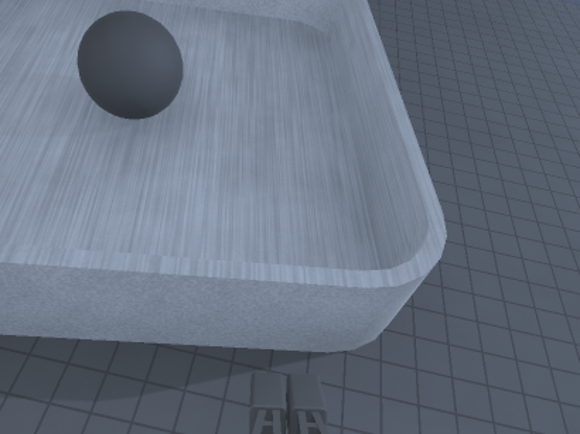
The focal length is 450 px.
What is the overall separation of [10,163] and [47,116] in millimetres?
41

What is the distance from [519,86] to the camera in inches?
14.98

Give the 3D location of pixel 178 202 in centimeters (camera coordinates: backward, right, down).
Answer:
(-22.8, -5.7, -0.7)

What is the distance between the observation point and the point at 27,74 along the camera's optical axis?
0.890 ft

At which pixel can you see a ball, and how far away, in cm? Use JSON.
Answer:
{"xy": [130, 65], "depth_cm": 22.2}

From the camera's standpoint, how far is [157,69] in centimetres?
23.0

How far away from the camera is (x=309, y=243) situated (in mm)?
228

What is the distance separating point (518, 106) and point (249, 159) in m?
0.224

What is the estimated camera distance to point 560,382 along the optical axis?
0.210 metres

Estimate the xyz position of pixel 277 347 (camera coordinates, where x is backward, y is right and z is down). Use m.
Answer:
(-0.189, -0.006, 0.054)

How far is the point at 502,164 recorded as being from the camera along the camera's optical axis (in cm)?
30.8

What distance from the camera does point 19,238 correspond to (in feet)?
0.643

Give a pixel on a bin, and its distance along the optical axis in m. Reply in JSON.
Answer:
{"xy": [33, 160], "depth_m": 0.227}

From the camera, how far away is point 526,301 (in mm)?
236
